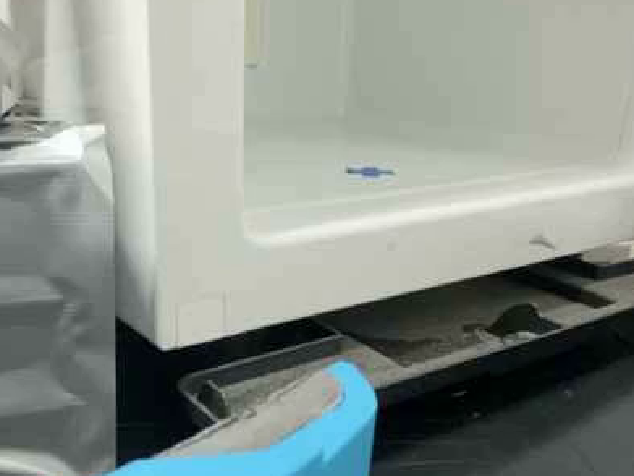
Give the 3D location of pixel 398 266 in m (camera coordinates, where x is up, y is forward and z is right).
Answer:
(-0.012, 0.292, 0.033)

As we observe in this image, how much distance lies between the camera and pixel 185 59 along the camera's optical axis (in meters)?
0.216

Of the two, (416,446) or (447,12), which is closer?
(416,446)

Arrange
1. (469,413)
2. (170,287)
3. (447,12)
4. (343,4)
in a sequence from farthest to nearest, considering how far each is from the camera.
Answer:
(343,4) > (447,12) > (469,413) > (170,287)

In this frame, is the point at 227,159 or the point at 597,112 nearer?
the point at 227,159

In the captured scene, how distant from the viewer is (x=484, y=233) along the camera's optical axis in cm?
31.9

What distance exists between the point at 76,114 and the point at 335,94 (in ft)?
0.962

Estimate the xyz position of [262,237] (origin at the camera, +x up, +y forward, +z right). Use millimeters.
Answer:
(0, 250, -19)

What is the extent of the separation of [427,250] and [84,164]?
154 millimetres

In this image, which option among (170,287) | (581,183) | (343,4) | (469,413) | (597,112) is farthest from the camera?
(343,4)

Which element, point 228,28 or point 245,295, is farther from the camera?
point 245,295

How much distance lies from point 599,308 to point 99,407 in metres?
0.235

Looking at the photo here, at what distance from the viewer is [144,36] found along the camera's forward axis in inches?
8.22

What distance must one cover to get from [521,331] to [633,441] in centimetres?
6.4

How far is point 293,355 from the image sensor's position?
10.47 inches

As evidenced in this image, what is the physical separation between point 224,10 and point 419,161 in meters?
0.210

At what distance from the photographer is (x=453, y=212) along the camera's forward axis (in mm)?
306

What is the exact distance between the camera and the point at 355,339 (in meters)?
0.297

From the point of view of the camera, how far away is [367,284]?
0.283 metres

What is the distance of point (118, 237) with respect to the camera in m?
0.236

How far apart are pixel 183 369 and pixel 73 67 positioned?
12.2cm

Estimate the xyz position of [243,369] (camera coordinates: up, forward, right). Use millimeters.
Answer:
(-48, 249, -26)

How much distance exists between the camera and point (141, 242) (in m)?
0.228
